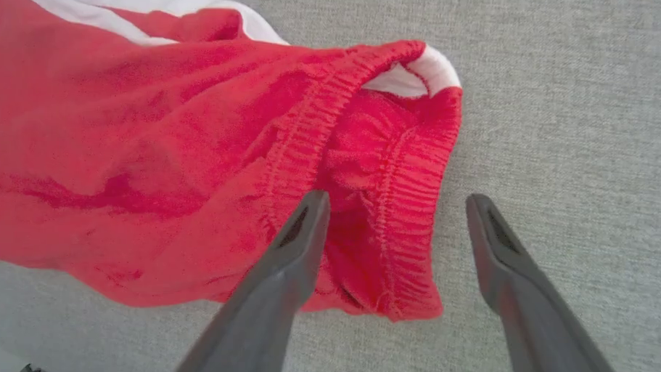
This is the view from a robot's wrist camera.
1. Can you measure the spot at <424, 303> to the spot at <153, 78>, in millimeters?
151
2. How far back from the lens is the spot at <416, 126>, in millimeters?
124
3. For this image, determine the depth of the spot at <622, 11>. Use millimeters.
117
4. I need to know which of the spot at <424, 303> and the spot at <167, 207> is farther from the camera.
spot at <167, 207>
